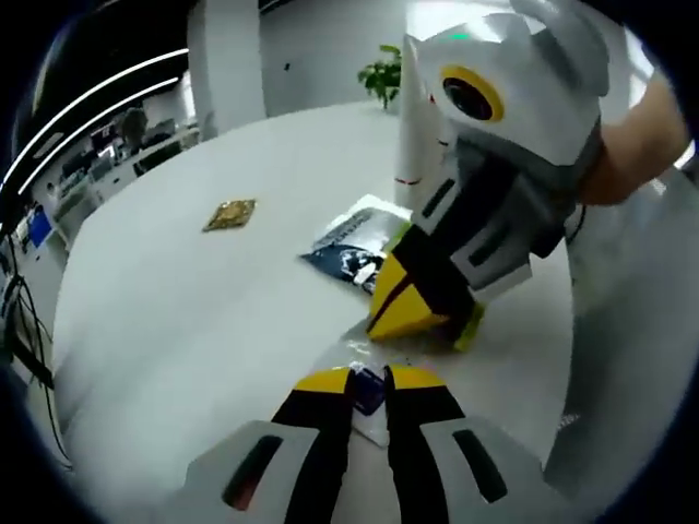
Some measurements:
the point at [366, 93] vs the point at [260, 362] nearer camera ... the point at [260, 362]
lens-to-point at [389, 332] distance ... 124 mm
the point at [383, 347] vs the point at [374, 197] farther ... the point at [374, 197]
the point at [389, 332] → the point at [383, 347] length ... 19 mm
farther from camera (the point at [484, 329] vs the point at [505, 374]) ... the point at [484, 329]
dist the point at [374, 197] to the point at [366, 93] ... 2677 mm
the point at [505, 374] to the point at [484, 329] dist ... 38 mm
